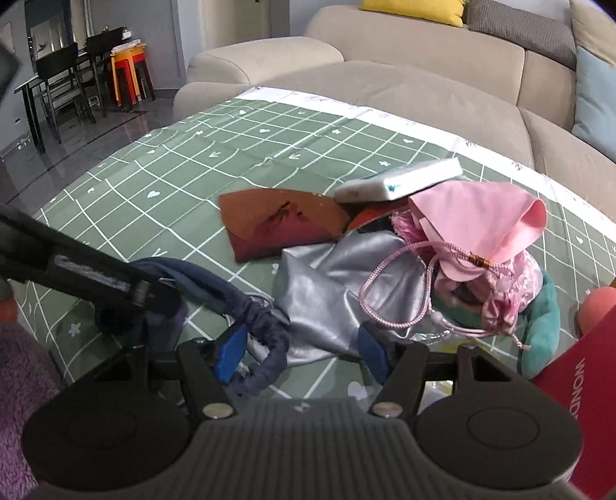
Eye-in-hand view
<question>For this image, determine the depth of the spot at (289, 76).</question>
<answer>about 67.2 centimeters</answer>
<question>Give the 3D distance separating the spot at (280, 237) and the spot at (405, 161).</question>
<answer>about 21.4 centimeters</answer>
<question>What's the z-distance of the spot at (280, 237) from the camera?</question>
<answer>about 20.5 centimeters</answer>
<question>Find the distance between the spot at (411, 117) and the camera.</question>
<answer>about 45.4 centimeters</answer>
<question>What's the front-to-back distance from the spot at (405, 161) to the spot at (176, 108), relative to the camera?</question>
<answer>about 44.4 centimeters</answer>
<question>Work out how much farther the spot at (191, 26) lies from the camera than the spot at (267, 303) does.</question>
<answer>about 138.2 centimeters</answer>
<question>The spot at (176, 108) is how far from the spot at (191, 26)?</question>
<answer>about 163.4 centimeters</answer>
